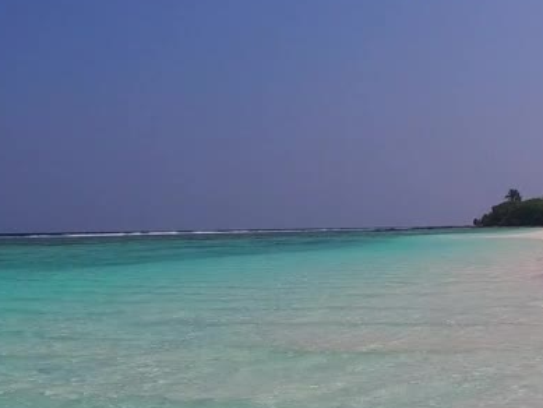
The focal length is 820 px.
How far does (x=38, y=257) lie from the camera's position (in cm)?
3485

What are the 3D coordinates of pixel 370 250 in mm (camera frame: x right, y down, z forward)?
(4271, 2016, 35441)

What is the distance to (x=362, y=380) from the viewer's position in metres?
6.02

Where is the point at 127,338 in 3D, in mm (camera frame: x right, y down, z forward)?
(-1482, 1389, 8490)

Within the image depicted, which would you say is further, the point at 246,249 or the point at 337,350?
the point at 246,249

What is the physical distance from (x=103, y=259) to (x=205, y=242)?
32.9m

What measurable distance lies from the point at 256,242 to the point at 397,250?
1080 inches

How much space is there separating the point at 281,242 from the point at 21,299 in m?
46.3

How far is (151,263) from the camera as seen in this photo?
27.3 m

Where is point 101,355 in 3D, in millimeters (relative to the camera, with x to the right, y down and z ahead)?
(-1538, 1368, 7439)

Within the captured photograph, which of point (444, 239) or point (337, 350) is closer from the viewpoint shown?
point (337, 350)

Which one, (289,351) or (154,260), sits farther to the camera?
(154,260)

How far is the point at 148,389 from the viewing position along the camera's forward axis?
5.87 meters

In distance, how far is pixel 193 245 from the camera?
54908mm

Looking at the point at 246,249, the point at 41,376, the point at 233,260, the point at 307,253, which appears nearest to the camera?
the point at 41,376

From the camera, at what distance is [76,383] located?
241 inches

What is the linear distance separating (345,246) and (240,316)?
3461 cm

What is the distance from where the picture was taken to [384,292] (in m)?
13.2

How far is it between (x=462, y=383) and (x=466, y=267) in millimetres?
14675

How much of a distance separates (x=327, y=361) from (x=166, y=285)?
1007cm

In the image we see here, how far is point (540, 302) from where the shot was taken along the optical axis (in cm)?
1094

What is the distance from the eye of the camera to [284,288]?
48.6ft

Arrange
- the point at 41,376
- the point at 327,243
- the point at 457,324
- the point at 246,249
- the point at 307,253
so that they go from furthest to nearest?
the point at 327,243 > the point at 246,249 > the point at 307,253 > the point at 457,324 > the point at 41,376
